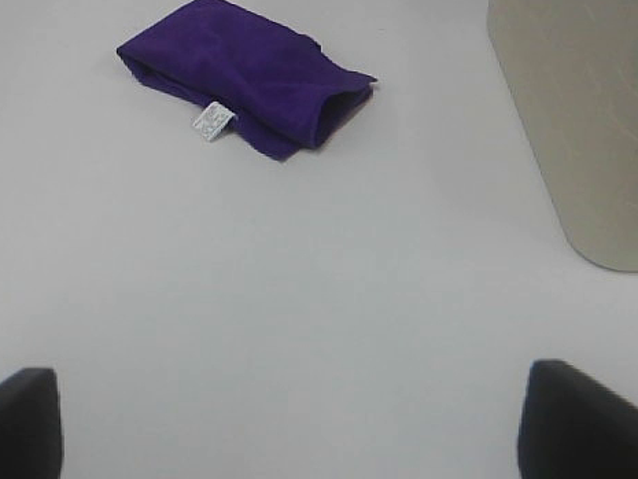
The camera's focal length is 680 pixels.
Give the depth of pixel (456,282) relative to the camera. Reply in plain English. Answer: The camera is separated from pixel (456,282) by 437 mm.
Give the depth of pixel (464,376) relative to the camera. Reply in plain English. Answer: The camera is separated from pixel (464,376) by 393 mm.
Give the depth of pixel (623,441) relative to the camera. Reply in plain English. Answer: The camera is separated from pixel (623,441) by 92 mm.
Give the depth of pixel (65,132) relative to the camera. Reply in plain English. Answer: The camera is separated from pixel (65,132) by 507 mm.
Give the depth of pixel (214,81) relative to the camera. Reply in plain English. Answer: The camera is separated from pixel (214,81) by 518 mm.
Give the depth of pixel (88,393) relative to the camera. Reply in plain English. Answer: The camera is separated from pixel (88,393) by 371 mm.
